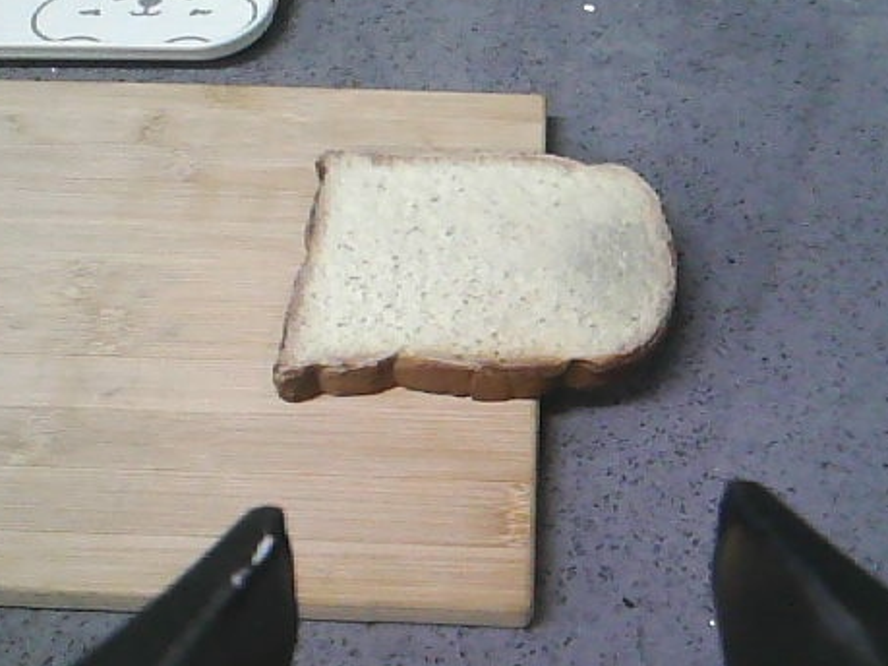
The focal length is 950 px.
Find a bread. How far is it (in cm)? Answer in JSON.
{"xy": [484, 277], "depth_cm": 34.5}
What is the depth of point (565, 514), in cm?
32.2
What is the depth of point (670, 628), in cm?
29.7
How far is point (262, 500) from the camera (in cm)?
31.0
